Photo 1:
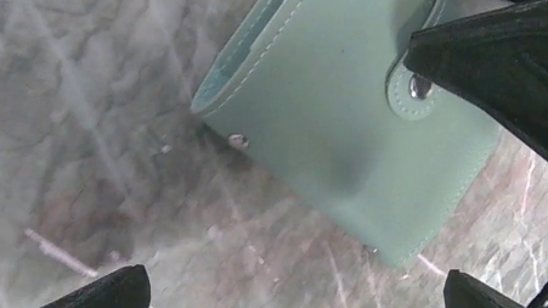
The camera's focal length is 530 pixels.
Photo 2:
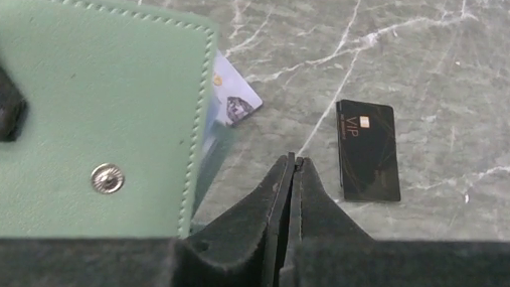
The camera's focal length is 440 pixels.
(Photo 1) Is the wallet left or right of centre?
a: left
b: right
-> b
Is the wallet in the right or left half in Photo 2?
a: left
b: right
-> a
